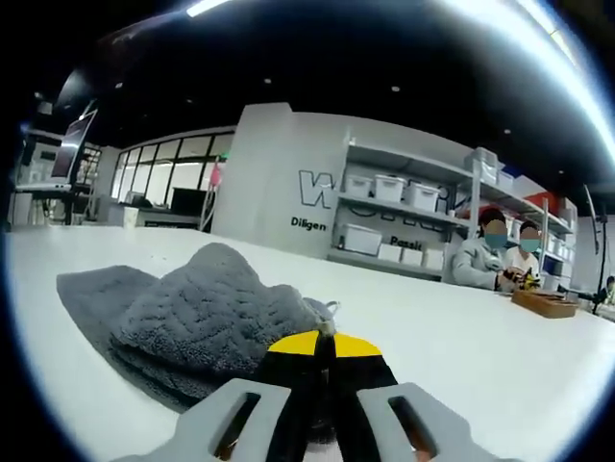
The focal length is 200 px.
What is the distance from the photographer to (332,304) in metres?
0.341

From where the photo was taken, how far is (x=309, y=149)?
8.421 ft

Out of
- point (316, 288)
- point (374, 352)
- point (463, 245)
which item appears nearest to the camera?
point (374, 352)

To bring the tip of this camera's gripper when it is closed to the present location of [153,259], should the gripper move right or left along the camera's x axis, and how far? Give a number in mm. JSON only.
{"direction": "left", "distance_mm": 370}

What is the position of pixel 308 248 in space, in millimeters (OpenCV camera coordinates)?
(-127, 99, 2612)

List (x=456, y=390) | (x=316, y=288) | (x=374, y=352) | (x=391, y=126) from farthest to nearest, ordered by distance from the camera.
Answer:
1. (x=391, y=126)
2. (x=316, y=288)
3. (x=456, y=390)
4. (x=374, y=352)

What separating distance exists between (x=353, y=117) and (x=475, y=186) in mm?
1852

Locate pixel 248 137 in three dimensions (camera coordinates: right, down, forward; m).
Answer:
(-1.013, -1.492, 2.529)

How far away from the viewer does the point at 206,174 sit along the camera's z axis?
3.368m

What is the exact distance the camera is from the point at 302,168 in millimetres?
2588

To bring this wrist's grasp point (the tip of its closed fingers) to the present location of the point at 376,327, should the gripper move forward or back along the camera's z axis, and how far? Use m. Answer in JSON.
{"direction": "forward", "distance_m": 0.148}

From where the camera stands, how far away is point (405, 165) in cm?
208.5

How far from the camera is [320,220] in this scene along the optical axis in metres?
2.581

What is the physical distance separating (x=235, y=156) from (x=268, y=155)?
0.493 meters

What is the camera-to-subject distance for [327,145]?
8.327 feet

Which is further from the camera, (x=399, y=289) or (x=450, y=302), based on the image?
(x=399, y=289)

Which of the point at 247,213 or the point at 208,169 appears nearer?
the point at 247,213

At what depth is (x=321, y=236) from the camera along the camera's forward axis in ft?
8.478

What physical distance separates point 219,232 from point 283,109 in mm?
2014

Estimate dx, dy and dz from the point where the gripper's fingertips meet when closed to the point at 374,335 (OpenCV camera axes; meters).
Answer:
(0.064, 0.073, 0.121)

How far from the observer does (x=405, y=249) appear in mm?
2051

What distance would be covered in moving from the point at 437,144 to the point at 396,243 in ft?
5.205

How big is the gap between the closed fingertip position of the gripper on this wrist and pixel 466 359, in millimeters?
213

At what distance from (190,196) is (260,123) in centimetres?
192.4

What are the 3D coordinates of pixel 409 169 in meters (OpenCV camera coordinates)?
(1.103, -0.864, 2.193)

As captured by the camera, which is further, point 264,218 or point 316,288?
point 264,218

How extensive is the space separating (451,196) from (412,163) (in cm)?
86.8
